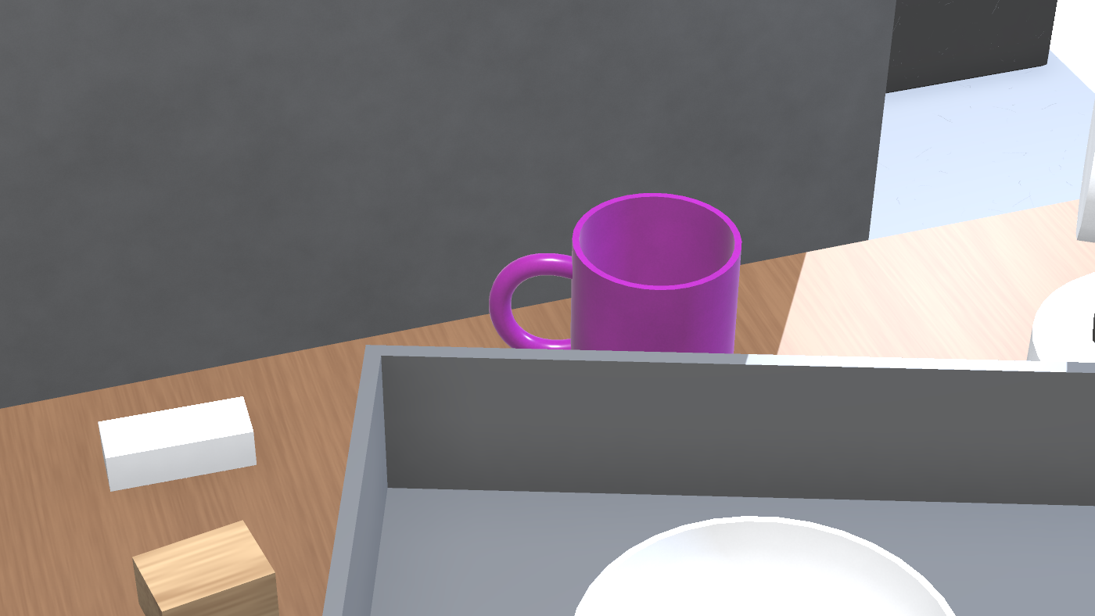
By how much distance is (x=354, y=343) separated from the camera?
101.8 centimetres

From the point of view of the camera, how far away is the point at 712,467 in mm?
919

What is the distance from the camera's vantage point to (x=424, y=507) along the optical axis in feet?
3.025

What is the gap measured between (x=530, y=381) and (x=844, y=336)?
0.197 meters

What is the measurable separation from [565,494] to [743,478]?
0.249 feet

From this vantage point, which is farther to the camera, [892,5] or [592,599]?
[892,5]

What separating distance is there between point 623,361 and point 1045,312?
0.712ft

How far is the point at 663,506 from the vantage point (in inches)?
36.37

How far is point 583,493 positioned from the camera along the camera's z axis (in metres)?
0.930

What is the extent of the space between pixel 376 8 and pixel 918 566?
57.0 cm

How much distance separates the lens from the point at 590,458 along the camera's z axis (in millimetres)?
919

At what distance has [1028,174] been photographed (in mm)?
2571

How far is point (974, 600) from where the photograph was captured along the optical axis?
87.9 cm

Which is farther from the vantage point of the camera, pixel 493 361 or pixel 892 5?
pixel 892 5

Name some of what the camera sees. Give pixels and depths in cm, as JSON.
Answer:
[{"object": "mug", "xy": [640, 256], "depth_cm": 99.2}]

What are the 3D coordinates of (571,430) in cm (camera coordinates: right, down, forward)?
(1.0, 5.1, 91.0)

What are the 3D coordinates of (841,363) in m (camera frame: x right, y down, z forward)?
(0.120, 0.023, 0.887)

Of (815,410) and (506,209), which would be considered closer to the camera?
(815,410)
